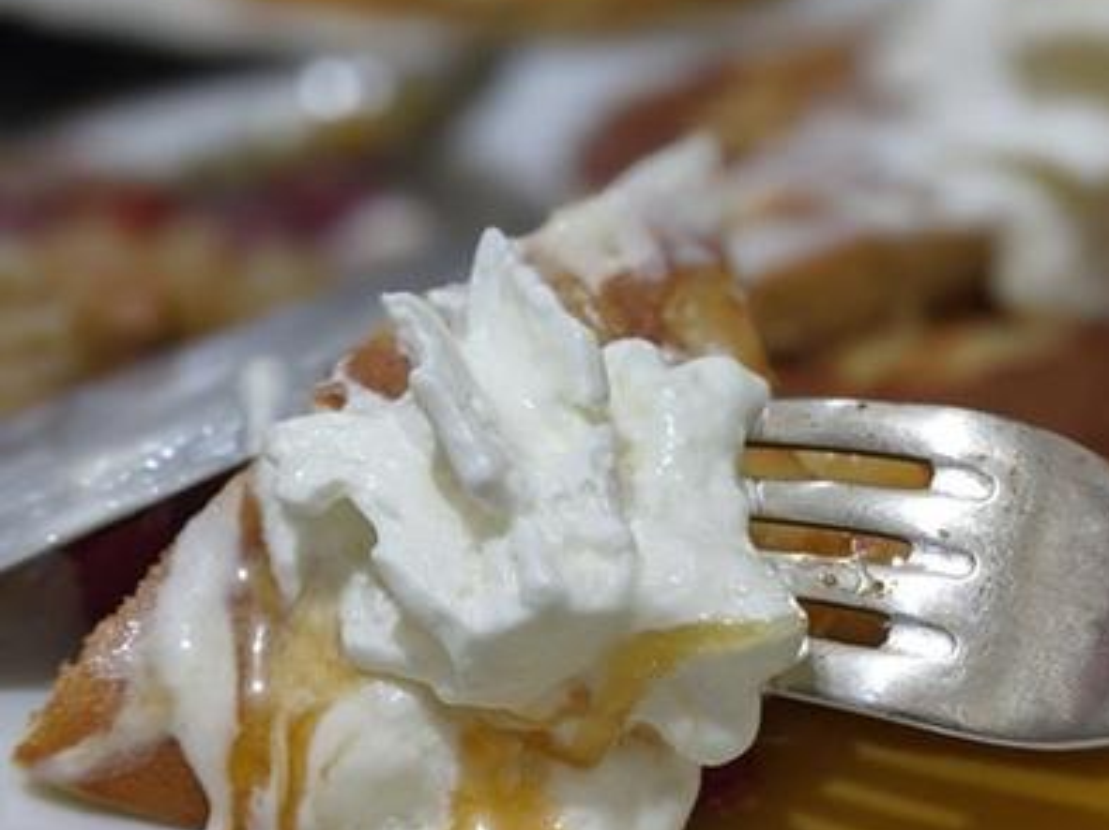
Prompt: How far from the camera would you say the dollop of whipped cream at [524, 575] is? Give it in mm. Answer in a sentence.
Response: From where the picture was taken, the dollop of whipped cream at [524, 575] is about 243 mm away.

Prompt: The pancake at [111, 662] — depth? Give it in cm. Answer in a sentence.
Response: Relative to the camera, the pancake at [111, 662] sits at a depth of 26.1 cm.

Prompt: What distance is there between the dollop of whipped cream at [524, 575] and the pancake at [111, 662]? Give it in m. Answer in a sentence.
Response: The pancake at [111, 662] lies at a distance from the dollop of whipped cream at [524, 575] of about 0.039 m.

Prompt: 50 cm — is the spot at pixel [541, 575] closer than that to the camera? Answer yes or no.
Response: Yes.

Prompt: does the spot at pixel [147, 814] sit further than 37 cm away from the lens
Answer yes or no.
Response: No.

